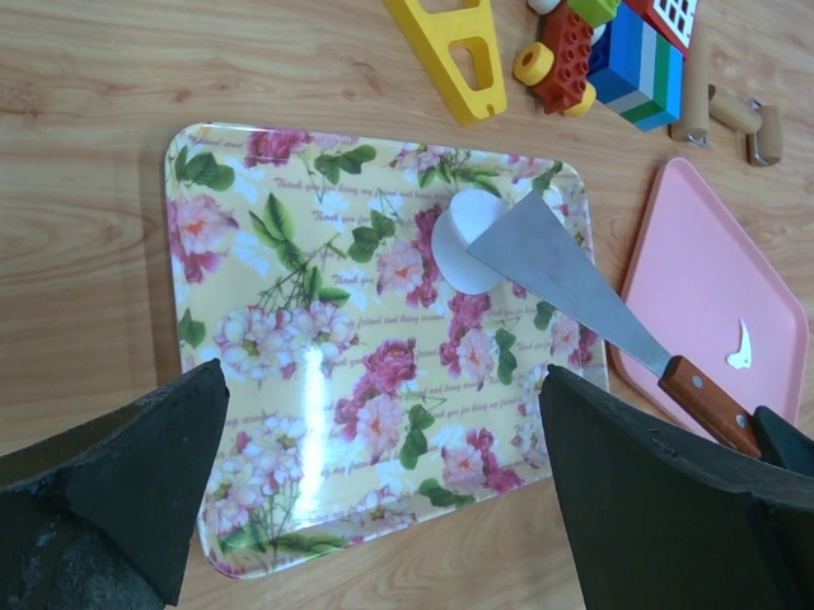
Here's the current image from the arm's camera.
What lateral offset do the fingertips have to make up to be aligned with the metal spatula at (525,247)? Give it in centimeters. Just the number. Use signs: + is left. -8.0
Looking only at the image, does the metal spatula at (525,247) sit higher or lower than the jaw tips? higher
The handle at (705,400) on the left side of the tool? nope
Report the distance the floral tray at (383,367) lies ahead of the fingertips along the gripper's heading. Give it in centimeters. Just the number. 8.9
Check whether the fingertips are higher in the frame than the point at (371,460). yep
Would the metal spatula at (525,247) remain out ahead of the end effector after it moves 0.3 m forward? nope
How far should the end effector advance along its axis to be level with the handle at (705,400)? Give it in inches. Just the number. 2.6
